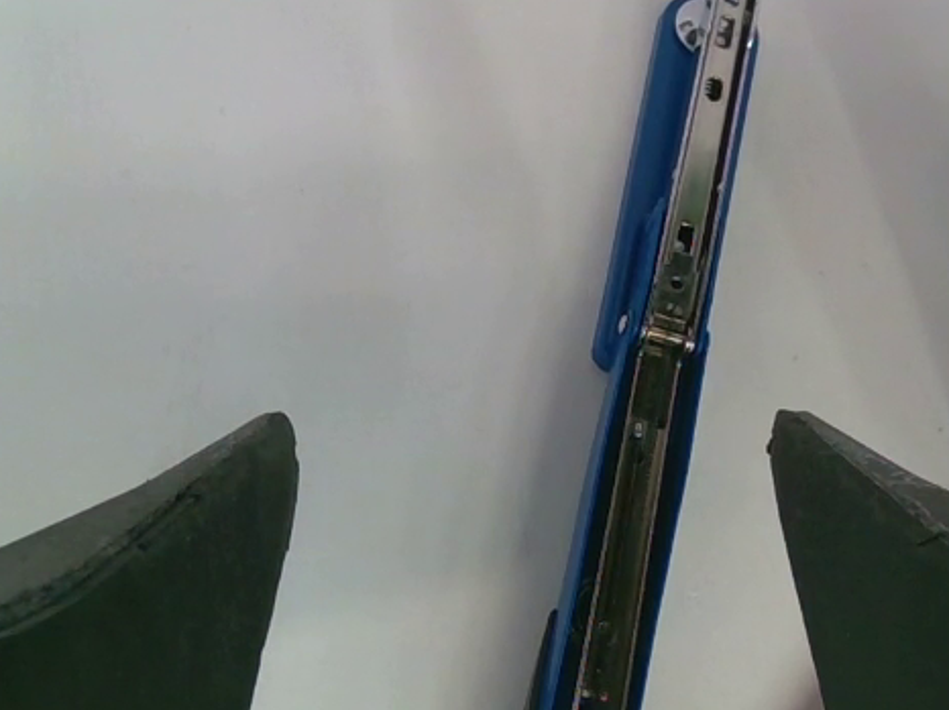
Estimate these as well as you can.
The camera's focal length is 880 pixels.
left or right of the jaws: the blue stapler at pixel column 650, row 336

right

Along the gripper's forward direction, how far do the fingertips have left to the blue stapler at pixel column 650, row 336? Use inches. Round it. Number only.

3

